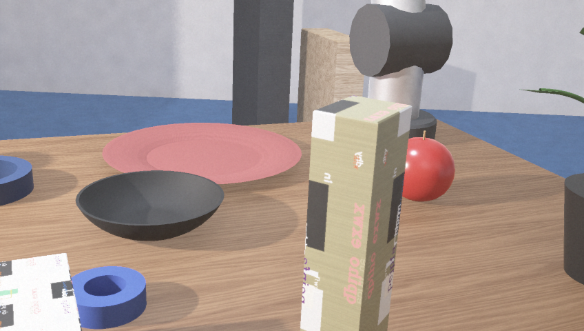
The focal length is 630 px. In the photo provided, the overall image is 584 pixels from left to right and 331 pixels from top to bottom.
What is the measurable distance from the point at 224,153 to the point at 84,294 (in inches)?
15.72

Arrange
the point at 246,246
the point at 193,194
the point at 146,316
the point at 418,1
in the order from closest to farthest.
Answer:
the point at 146,316, the point at 246,246, the point at 193,194, the point at 418,1

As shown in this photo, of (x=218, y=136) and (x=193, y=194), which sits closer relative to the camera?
(x=193, y=194)

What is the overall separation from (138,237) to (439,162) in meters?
0.332

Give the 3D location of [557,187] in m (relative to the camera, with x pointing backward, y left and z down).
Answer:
(-0.799, -0.337, 0.028)

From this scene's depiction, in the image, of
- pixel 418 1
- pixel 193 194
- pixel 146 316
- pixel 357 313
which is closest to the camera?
pixel 357 313

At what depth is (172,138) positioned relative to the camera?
2.940 feet

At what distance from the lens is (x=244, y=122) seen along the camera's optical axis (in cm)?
284.5

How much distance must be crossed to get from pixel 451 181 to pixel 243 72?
2174mm

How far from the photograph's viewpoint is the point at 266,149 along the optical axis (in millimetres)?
863

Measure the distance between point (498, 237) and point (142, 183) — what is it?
1.249 feet

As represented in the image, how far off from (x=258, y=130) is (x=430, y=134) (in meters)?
0.256

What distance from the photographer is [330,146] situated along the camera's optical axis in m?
0.336

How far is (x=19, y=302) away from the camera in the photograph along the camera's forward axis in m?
0.372

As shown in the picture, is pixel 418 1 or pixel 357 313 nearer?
pixel 357 313

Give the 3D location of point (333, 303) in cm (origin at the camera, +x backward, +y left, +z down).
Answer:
(-36.2, -2.4, 7.9)

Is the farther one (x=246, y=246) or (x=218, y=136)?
(x=218, y=136)

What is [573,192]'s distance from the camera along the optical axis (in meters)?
0.547

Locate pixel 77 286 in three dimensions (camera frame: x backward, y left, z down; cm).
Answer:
(-48.5, 16.5, 9.3)

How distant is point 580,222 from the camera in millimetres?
546

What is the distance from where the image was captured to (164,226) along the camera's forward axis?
1.854ft

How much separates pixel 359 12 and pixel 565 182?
449 millimetres

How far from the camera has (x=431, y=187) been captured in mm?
697
